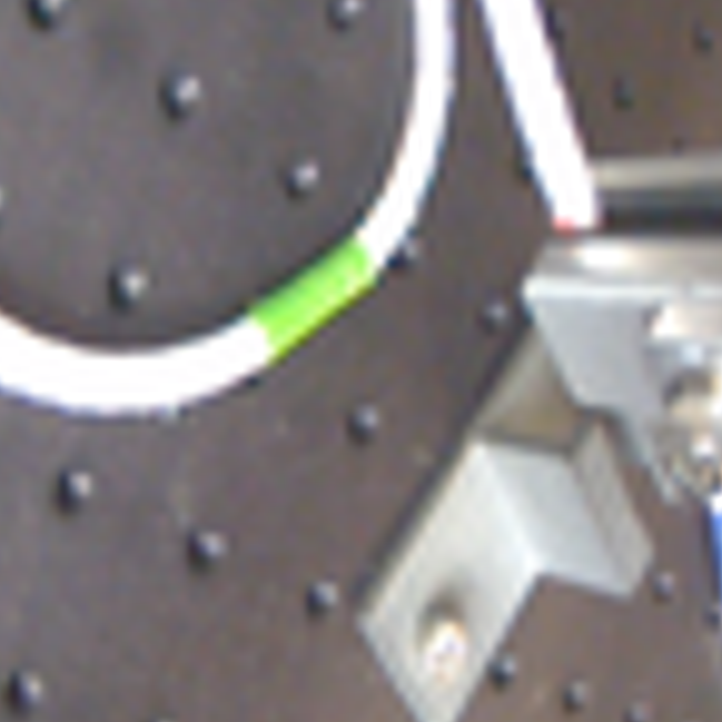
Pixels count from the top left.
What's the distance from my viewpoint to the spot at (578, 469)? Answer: 0.180 metres
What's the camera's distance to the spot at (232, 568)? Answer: 0.171 metres
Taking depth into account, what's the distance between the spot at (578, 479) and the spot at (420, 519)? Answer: 0.031 metres
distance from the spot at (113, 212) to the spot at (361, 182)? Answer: 0.048 metres
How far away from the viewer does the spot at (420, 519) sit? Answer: 0.194 metres
